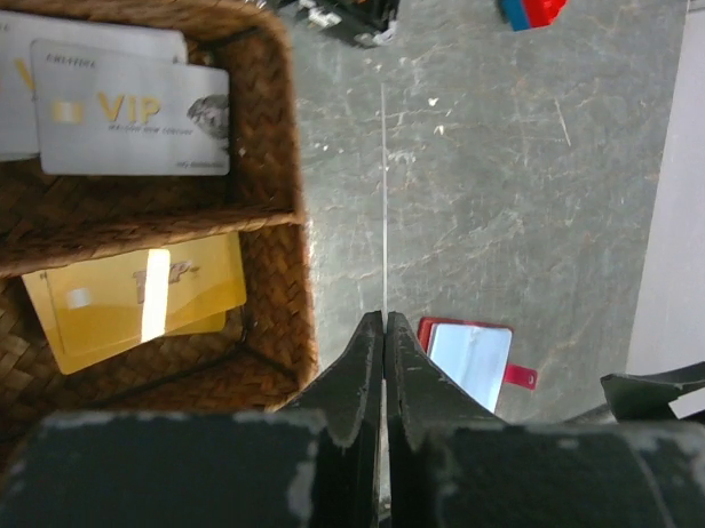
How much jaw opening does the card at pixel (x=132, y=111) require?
5.3 cm
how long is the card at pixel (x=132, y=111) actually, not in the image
8.4 cm
